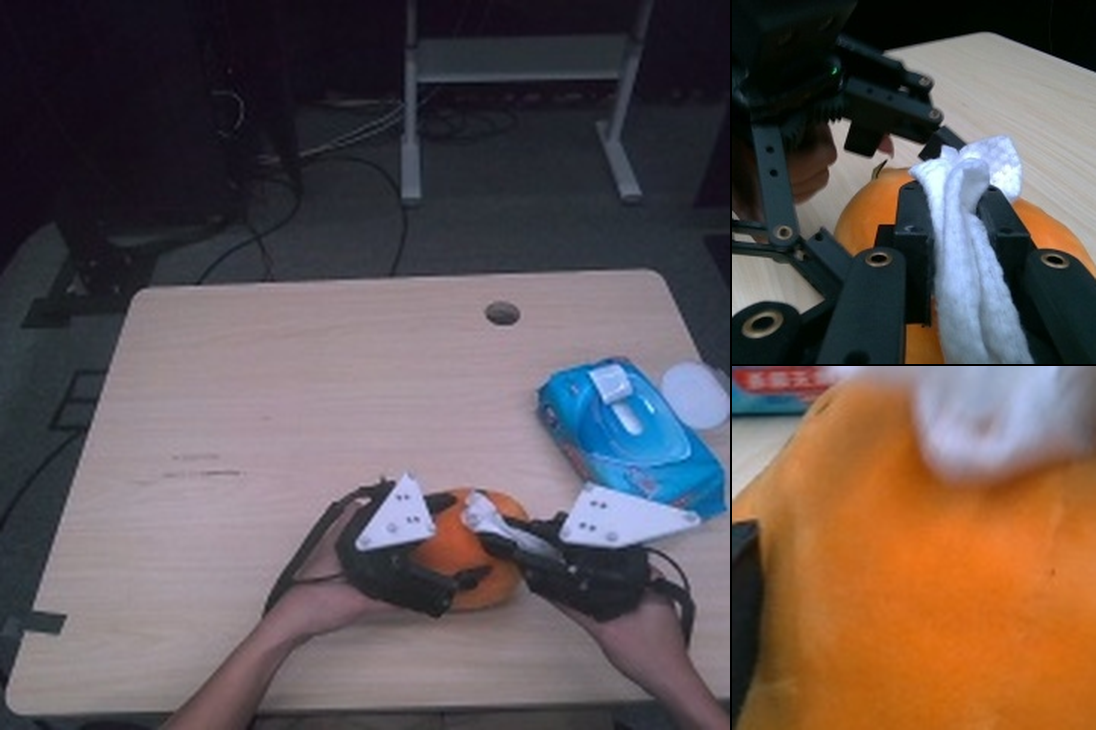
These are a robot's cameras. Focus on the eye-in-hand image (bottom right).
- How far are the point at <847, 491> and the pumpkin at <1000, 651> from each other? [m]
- 0.030 meters.
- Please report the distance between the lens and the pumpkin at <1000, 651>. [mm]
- 72 millimeters.
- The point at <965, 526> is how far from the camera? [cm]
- 7.6 centimeters.
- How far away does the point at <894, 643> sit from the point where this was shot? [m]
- 0.076 meters.
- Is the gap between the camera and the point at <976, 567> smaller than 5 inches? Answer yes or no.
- Yes.
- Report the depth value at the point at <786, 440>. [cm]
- 28.5 centimeters.
